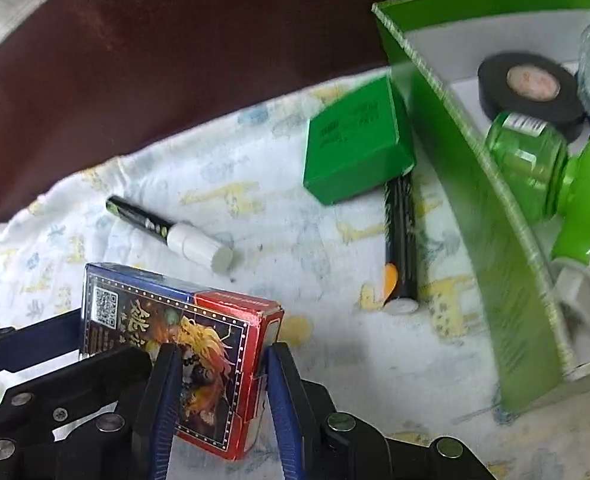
Prompt: Find the distance between the point at (217,143) and the camera. Round it.
Response: ~26cm

Prompt: What's the range from the camera to the point at (52,216)? Round it.
Response: ~30cm

Prompt: Is it the point at (453,245) or the point at (116,82) that's farther from the camera?
Response: the point at (116,82)

Prompt: How far off is the point at (110,166) from whoever took this picture? Round it.
Response: ~27cm

Prompt: How far apart, point to point, are the point at (304,89) and the point at (110,166)? Round it.
Response: ~17cm

Prompt: Find the distance between the point at (304,89) and the camera. Round it.
Response: ~24cm

